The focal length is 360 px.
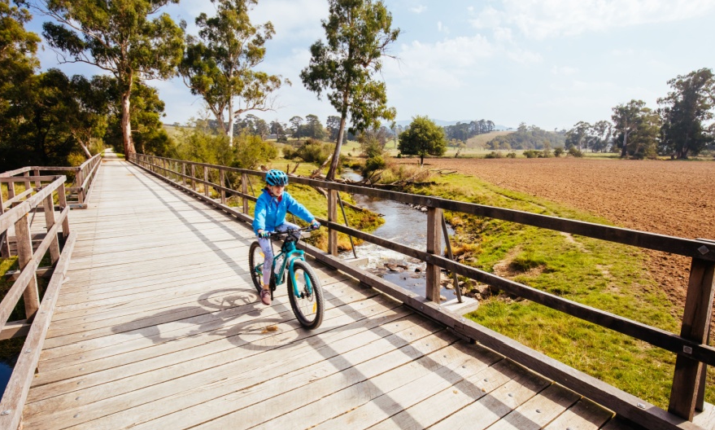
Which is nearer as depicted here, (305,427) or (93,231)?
(305,427)

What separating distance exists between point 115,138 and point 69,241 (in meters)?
72.3

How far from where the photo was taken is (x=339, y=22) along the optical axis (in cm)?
2502

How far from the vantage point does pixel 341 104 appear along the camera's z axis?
26.4 meters

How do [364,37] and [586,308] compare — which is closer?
[586,308]

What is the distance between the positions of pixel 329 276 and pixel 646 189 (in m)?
26.6

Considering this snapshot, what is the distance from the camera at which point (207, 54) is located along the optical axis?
3375cm

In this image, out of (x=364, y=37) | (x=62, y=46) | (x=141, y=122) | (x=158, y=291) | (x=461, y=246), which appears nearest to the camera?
(x=158, y=291)

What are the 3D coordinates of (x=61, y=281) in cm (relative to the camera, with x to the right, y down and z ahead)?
(-370, 82, 450)

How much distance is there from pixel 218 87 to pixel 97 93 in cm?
1129

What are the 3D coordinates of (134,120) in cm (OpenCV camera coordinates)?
(-2524, -1075, 4038)

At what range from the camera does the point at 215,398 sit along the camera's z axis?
2.58m

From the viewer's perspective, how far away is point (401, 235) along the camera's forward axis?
17124 millimetres

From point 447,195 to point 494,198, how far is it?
320 centimetres

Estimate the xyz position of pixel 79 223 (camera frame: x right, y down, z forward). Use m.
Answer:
(-6.51, 0.19, 8.39)

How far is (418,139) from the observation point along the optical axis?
49563 mm

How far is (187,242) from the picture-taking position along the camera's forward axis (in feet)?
22.3

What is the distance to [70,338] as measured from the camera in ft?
11.1

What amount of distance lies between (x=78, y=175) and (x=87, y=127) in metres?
32.1

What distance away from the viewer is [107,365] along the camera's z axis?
296 cm

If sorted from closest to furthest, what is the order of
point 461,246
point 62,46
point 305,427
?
point 305,427, point 461,246, point 62,46

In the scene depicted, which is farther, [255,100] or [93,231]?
[255,100]

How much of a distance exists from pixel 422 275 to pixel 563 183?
21.0 meters
